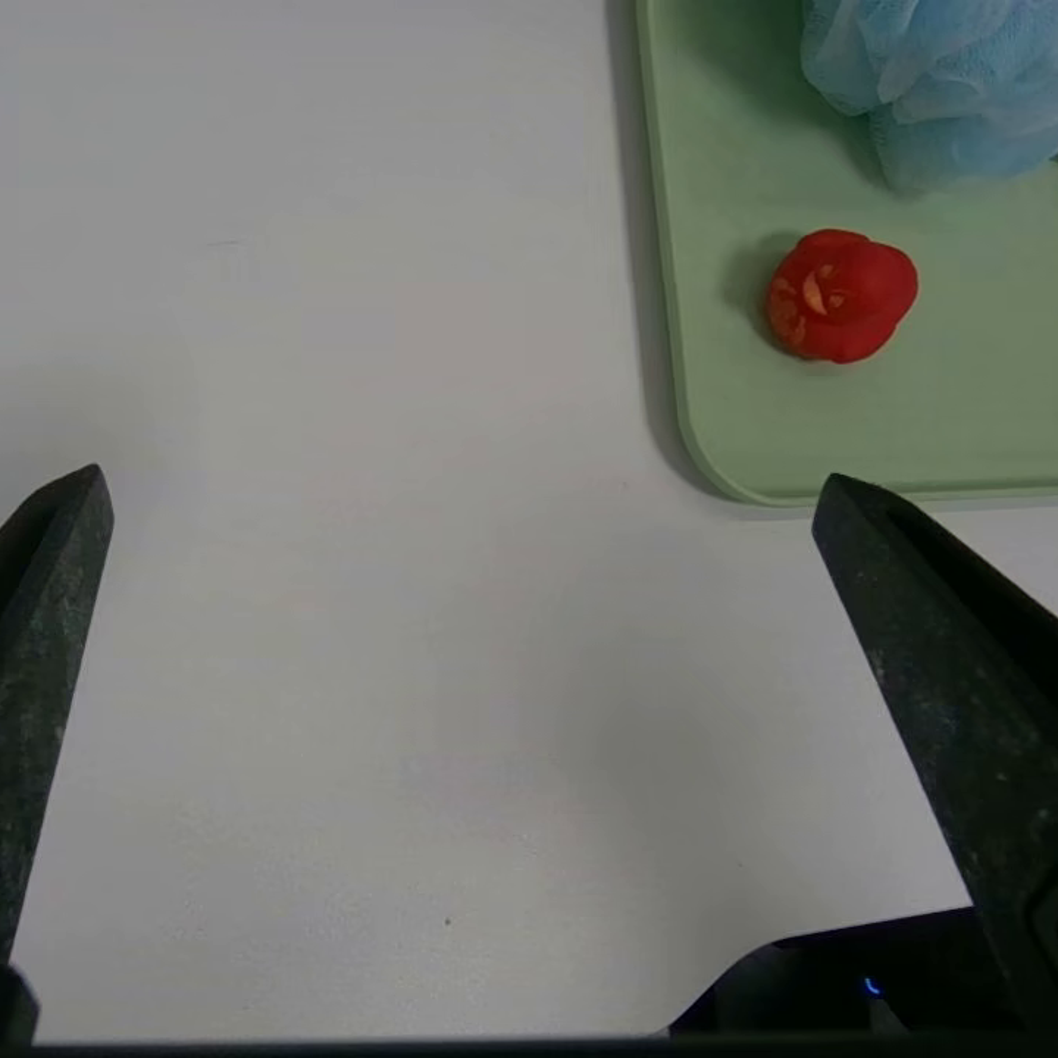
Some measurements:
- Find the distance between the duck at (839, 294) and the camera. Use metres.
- approx. 0.314 metres
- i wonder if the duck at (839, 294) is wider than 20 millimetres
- yes
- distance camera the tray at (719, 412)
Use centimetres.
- approx. 32.6 centimetres
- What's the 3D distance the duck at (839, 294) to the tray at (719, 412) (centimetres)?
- approx. 5.4 centimetres
